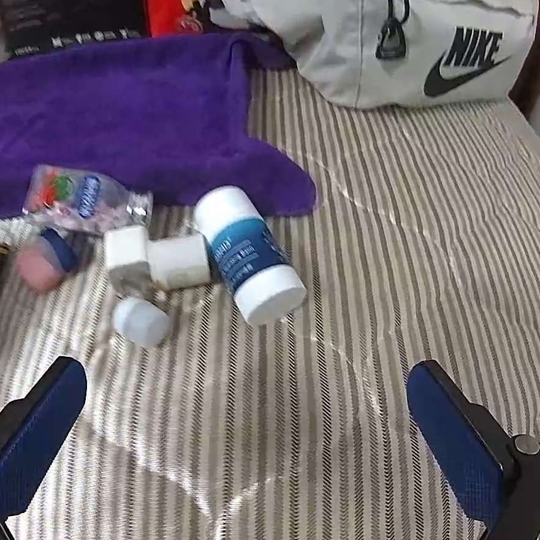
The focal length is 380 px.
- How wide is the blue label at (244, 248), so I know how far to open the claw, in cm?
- 3.3 centimeters
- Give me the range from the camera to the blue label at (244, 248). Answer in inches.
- 7.7 inches
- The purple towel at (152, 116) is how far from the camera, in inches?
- 12.2 inches
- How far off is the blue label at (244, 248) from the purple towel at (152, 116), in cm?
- 18.5 centimeters
